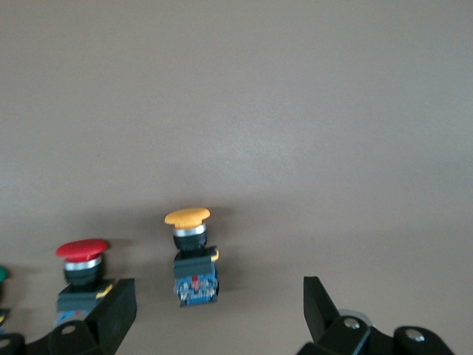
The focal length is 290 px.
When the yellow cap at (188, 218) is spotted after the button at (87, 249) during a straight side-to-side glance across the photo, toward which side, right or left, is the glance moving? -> Right
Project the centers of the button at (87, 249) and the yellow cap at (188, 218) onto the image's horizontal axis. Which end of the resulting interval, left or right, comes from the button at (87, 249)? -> Left
